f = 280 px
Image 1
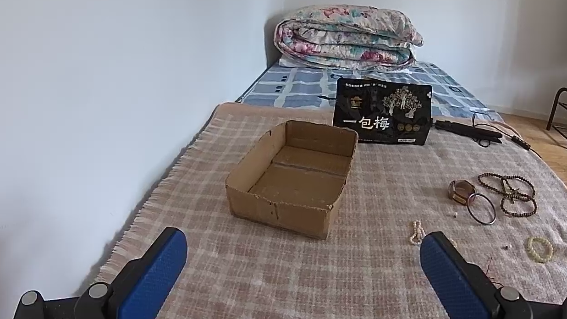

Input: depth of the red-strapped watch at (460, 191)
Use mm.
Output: around 481 mm
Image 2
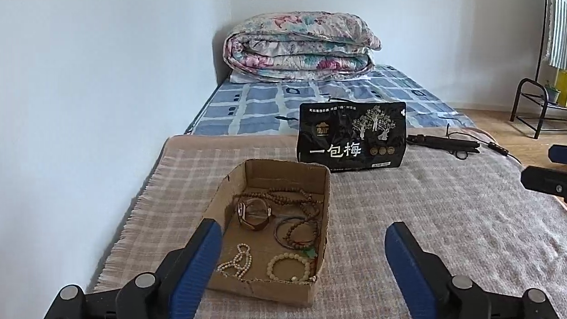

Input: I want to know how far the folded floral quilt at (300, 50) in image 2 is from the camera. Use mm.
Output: around 1247 mm
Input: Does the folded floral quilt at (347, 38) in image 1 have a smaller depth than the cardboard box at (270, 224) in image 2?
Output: nope
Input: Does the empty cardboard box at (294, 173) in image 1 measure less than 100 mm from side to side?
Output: nope
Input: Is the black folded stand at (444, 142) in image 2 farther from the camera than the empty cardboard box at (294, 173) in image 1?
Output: yep
